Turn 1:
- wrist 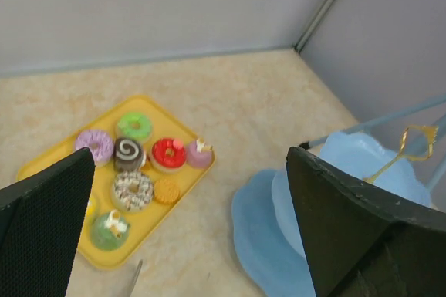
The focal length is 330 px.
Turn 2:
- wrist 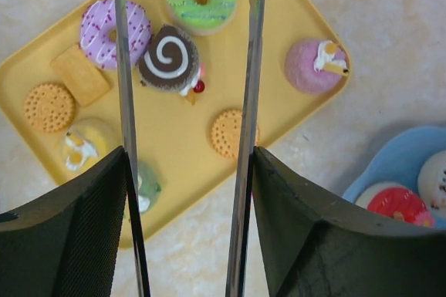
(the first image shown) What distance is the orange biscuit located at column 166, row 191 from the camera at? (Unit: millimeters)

Close to 568 mm.

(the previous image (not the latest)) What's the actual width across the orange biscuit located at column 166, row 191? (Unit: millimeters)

Around 47 mm across.

